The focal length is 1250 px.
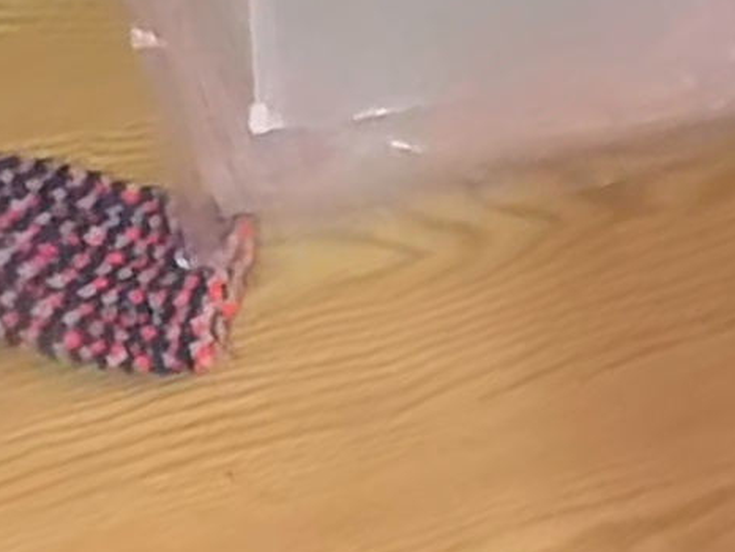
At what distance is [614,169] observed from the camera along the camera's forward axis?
493mm

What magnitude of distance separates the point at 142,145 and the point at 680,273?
0.228m

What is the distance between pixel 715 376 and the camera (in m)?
0.458

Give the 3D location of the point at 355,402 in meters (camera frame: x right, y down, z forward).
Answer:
(-0.004, 0.046, 0.465)

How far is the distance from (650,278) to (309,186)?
138 millimetres

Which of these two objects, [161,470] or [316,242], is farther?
[316,242]

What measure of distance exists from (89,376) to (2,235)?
7.0 centimetres

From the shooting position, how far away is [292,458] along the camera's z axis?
45.1 cm

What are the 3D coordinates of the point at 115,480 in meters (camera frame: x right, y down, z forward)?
(-0.086, 0.070, 0.445)

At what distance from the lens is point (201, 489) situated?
0.443 m

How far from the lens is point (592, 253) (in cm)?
49.3

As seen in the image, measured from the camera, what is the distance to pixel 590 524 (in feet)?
1.407

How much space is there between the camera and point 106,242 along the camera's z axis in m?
0.495

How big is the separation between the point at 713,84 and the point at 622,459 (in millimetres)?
156

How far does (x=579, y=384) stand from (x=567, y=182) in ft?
0.288

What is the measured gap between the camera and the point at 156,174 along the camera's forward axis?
1.705ft

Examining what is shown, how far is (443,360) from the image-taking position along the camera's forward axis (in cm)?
47.3

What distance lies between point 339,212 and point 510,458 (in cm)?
12.0

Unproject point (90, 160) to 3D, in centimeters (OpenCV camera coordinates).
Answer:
(-11.6, -4.9, 53.2)
